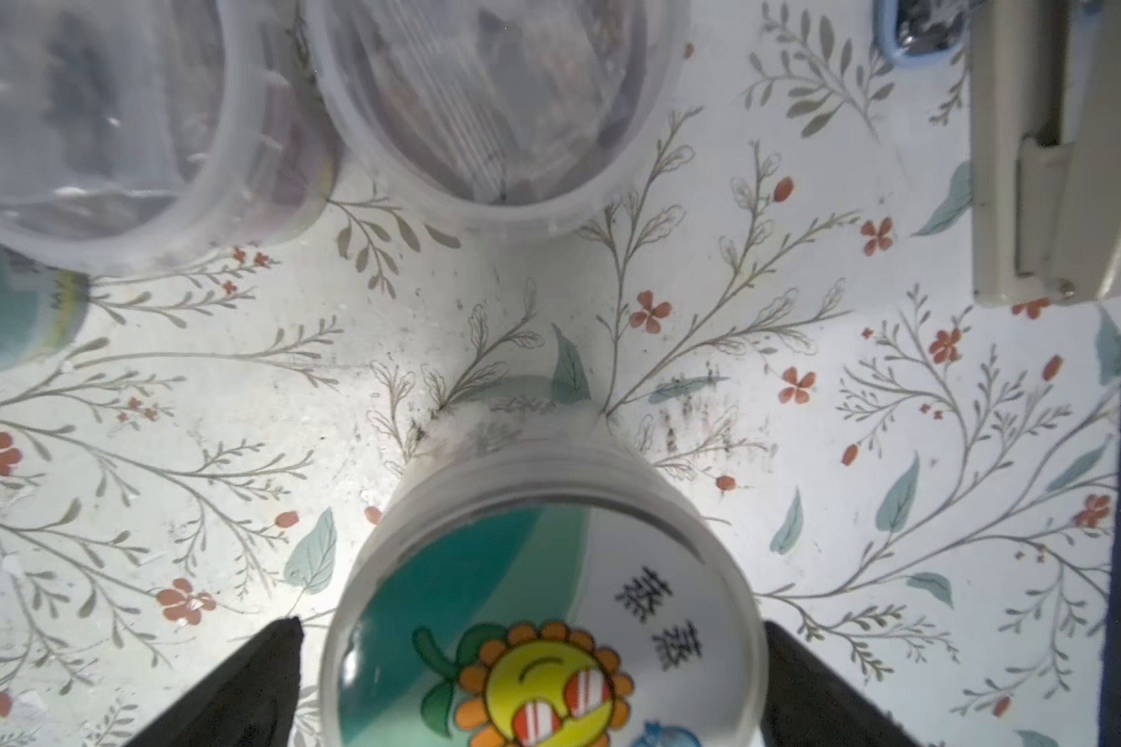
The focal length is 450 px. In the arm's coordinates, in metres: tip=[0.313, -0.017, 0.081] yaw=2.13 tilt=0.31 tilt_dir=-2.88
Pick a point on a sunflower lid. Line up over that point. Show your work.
Sunflower lid: at (546, 664)
Going straight down, the gripper lands at: (532, 649)
Offset right in the picture ≈ 0.001 m
Offset up in the picture ≈ 0.010 m, ignoring height (the point only appears below the landing spot because of the viewpoint)
Picture right, in the arm's axes = (cos(yaw), sin(yaw)) = (cos(2.13), sin(2.13)) = (-0.531, 0.848)
Picture up, in the arm's axes = (-sin(yaw), cos(yaw)) = (-0.848, -0.531)
Move = offset right × picture right + offset up × picture up = 0.001 × (-0.531, 0.848) + 0.010 × (-0.848, -0.531) = (-0.009, -0.004) m
Target = tip + move = (0.313, -0.017) + (-0.009, -0.004) = (0.304, -0.021) m
Length of the move = √((-0.009)² + (-0.004)²) = 0.010 m
Lined up already (within 0.02 m)? 0.010 < 0.02, so yes
